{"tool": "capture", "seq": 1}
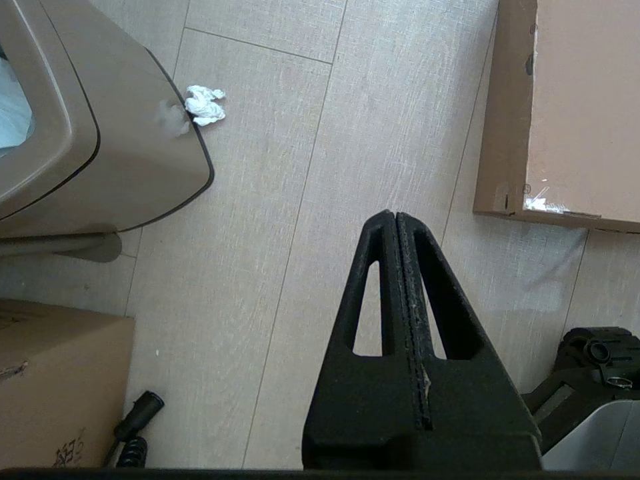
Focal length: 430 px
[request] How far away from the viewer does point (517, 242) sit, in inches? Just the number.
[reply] 21.9
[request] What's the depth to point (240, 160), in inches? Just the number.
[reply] 22.3
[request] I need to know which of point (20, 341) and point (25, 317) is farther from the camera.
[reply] point (25, 317)
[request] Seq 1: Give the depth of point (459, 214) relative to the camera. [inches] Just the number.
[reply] 22.0
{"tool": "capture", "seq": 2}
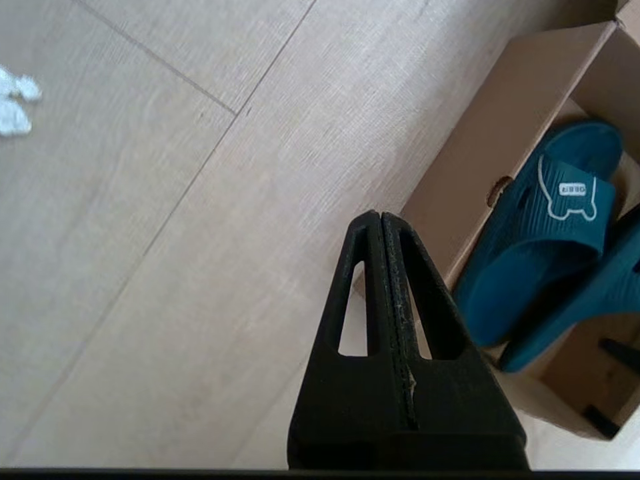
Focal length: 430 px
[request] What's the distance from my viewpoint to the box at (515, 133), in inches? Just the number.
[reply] 14.0
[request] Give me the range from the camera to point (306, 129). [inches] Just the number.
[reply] 15.1
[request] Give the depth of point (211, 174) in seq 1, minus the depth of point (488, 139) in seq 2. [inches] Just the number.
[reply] 7.1
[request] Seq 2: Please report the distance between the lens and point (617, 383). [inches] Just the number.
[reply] 19.1
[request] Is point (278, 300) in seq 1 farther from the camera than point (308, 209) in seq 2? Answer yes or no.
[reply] Yes
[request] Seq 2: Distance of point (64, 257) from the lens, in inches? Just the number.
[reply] 14.2
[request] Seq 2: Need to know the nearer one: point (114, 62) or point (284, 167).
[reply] point (114, 62)
